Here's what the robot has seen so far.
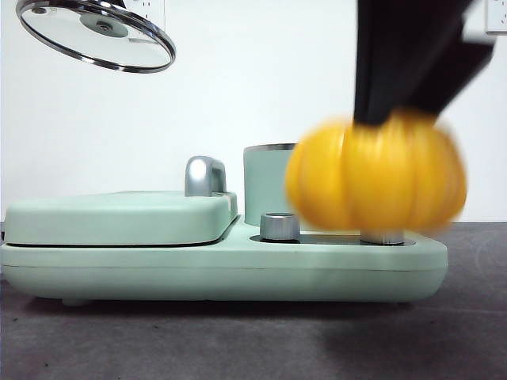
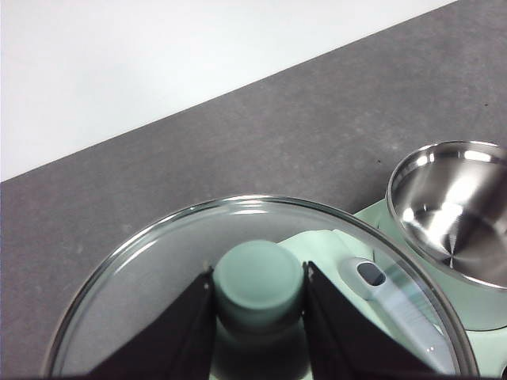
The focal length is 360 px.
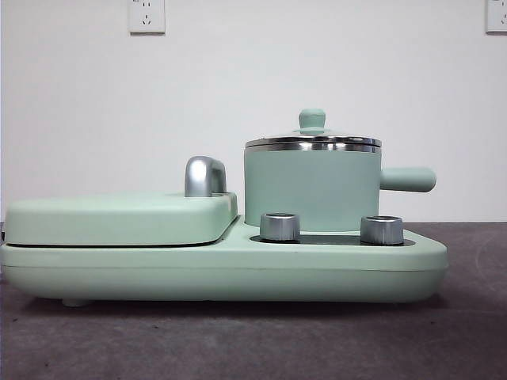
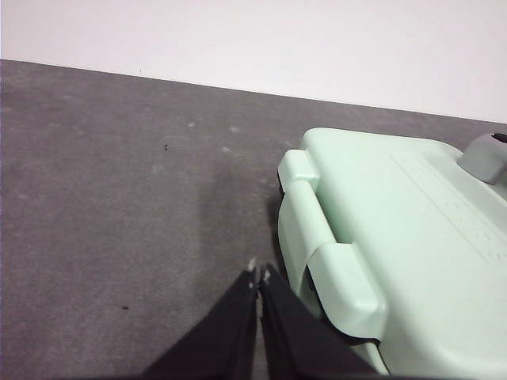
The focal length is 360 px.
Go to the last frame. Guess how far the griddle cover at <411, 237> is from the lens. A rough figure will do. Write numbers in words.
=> twenty-two centimetres
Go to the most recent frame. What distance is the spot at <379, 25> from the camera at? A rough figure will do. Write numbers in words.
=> sixty-seven centimetres
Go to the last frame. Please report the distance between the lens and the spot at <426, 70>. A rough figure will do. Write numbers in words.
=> seventy-three centimetres
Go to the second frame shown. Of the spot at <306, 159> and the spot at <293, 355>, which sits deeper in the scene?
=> the spot at <306, 159>
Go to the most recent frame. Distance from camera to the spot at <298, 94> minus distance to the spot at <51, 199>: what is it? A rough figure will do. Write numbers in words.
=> forty centimetres
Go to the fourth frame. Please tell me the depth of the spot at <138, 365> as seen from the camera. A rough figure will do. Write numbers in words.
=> twenty-one centimetres
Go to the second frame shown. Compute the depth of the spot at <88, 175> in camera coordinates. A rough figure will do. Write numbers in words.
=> fifty-six centimetres
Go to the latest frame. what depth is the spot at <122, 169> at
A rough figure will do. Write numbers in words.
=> thirty-eight centimetres
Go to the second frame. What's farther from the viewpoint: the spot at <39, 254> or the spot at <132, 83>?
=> the spot at <132, 83>
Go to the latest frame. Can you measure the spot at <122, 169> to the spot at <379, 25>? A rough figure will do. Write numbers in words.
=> fifty-five centimetres
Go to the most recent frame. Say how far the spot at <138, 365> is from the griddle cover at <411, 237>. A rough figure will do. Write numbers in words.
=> eighteen centimetres
